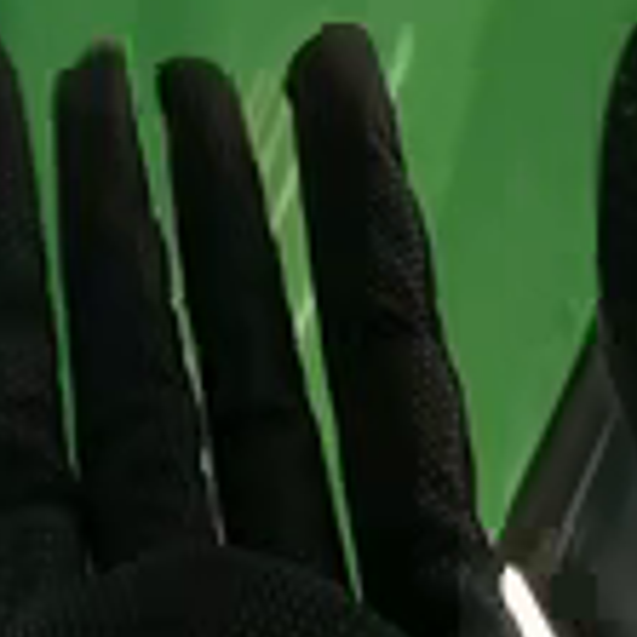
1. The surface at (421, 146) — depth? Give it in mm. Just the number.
1319
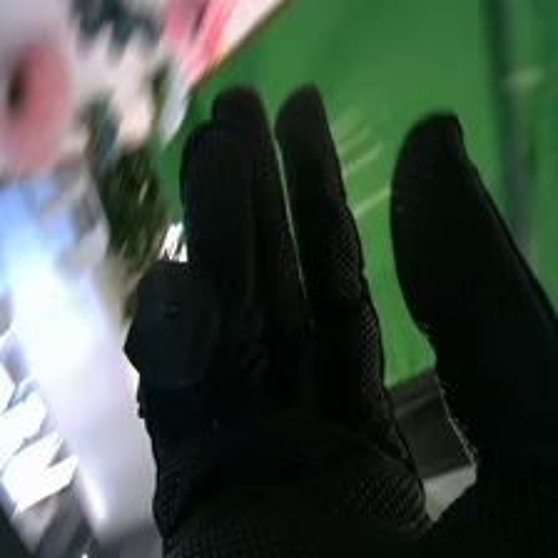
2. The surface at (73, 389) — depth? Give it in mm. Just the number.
2745
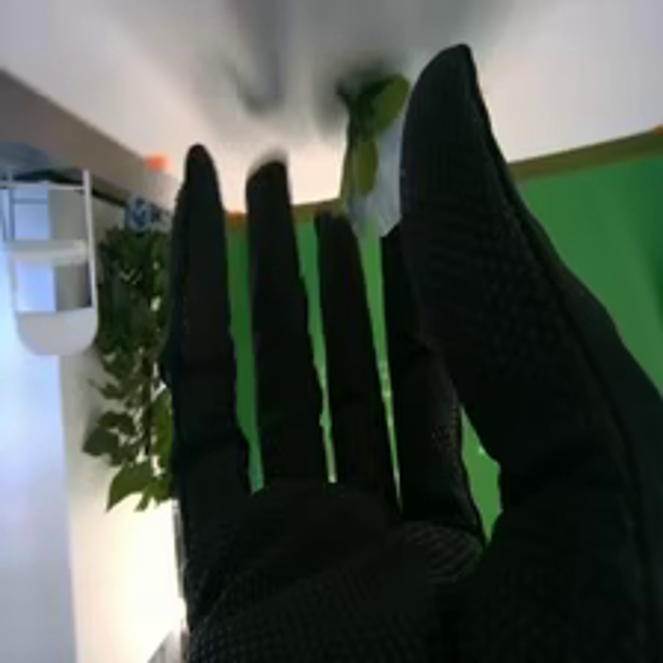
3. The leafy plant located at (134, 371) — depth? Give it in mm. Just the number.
2425
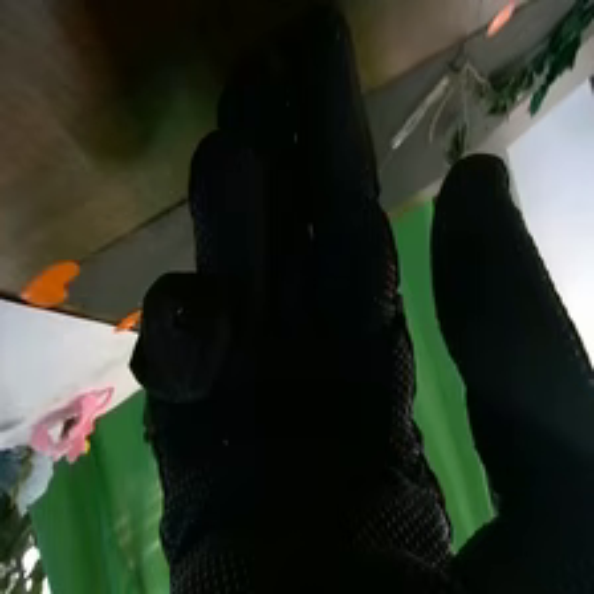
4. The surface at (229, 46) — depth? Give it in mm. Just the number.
81
